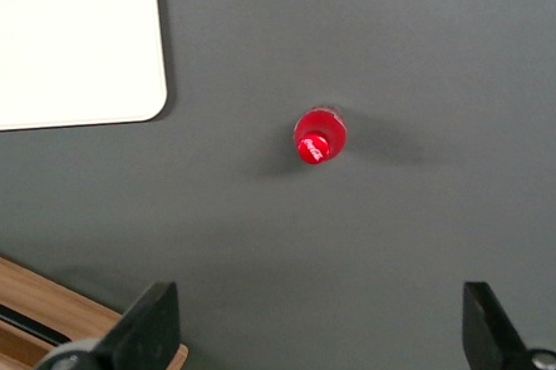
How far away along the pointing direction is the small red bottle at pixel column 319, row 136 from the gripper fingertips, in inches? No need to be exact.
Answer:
13
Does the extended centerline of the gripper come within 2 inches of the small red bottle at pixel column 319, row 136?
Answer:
yes
